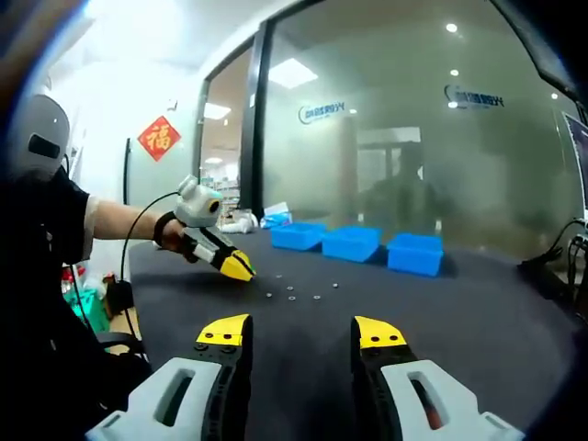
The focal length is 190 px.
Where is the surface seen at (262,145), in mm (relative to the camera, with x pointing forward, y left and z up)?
(1001, 227, 450)

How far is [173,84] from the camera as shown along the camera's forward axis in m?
1.186

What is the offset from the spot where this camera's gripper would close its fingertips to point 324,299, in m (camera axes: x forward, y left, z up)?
(0.143, -0.021, -0.051)

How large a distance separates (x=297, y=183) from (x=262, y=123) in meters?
0.446

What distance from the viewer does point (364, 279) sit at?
33.3cm

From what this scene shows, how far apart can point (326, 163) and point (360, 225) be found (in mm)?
289

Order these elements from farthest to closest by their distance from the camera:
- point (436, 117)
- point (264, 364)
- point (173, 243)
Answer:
1. point (436, 117)
2. point (173, 243)
3. point (264, 364)

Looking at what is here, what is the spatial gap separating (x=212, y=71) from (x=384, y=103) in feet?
5.908

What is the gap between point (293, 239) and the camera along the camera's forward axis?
52.4 centimetres

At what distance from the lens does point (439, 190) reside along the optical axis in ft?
1.669

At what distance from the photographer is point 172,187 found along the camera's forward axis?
1.444 meters

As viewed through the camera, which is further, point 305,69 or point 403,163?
point 305,69

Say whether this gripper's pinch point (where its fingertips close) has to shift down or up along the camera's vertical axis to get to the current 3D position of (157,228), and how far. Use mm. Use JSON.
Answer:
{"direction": "up", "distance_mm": 52}

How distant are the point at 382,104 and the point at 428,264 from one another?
0.587 meters

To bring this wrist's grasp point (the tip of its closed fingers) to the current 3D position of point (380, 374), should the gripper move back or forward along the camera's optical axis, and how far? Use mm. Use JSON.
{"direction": "back", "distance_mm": 74}

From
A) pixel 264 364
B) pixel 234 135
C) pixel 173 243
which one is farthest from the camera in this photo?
pixel 234 135

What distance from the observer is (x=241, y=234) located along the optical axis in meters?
0.736

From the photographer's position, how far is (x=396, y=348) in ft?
0.224

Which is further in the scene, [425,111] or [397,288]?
[425,111]

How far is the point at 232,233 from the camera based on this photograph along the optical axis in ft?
2.470

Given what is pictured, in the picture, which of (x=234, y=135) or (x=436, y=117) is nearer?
(x=436, y=117)

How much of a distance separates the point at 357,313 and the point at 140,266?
1.551ft

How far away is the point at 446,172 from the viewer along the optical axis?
0.481 metres

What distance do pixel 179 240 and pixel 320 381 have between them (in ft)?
0.950

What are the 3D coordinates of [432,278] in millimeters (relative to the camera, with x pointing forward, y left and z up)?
(306, -249, -101)

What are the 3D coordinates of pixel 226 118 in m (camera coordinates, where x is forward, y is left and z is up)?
(1.301, 0.616, 0.872)

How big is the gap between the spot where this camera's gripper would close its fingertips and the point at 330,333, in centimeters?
9.2
